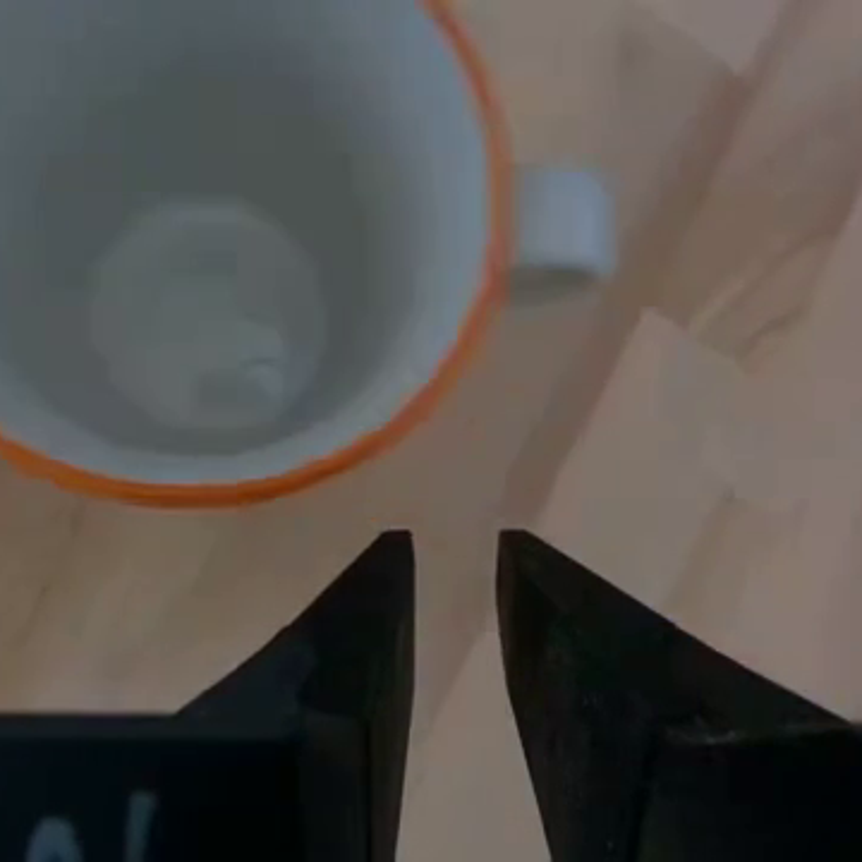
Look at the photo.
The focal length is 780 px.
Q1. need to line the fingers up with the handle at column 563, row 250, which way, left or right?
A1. I'm going with right.

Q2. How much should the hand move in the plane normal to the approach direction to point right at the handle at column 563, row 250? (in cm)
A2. Go 1.6 centimetres right and 4.2 centimetres up.

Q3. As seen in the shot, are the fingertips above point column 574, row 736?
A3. Yes.

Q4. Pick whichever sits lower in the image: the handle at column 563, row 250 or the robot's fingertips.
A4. The robot's fingertips are lower in the image.

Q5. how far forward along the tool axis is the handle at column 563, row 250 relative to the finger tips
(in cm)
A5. About 2.8 centimetres.

